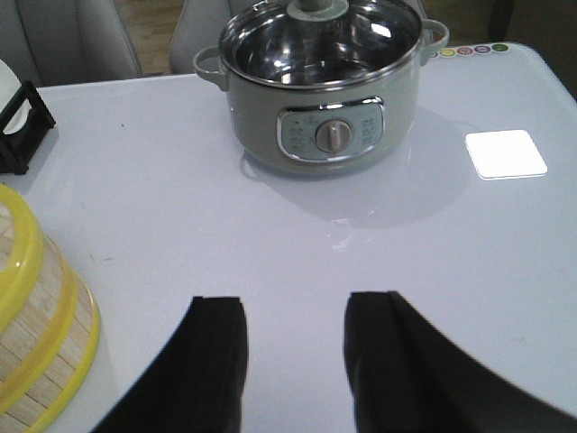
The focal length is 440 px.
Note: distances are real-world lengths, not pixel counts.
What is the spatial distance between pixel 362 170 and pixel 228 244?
0.642ft

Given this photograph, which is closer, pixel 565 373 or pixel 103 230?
pixel 565 373

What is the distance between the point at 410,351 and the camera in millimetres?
88

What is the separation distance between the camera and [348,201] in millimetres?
529

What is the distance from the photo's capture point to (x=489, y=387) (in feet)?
0.24

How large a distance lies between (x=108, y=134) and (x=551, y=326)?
0.60 meters

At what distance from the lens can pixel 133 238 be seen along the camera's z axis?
520 mm

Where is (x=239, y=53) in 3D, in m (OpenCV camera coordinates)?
(-0.055, -0.182, 0.533)

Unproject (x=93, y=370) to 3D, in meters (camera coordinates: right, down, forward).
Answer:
(-0.177, 0.151, 0.412)

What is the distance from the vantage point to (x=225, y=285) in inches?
18.18

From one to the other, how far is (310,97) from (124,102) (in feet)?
1.28

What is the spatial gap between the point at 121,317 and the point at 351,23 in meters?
0.41

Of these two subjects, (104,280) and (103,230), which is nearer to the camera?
(104,280)

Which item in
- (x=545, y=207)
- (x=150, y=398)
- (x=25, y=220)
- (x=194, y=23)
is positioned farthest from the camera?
(x=194, y=23)

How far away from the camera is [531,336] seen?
397 mm

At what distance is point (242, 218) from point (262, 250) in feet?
0.18

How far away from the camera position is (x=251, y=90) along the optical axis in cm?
48.1

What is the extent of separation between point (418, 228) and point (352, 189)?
0.09m

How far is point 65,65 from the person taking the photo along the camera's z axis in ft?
2.80

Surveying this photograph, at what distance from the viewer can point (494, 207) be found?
0.50 m

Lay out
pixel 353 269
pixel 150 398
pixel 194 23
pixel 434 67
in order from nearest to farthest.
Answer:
pixel 150 398 < pixel 353 269 < pixel 434 67 < pixel 194 23

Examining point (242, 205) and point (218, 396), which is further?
point (242, 205)

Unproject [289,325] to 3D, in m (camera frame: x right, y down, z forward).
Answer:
(0.004, 0.113, 0.421)
